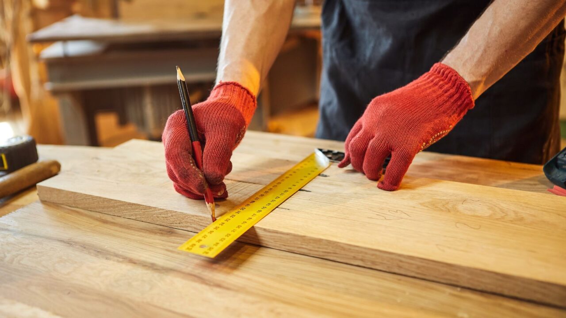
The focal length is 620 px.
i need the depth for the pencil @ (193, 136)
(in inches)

25.8

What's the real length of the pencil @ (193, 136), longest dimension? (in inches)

6.6

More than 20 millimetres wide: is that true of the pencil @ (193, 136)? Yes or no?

no

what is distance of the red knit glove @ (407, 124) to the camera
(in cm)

68.2

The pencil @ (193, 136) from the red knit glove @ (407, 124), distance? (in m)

0.232

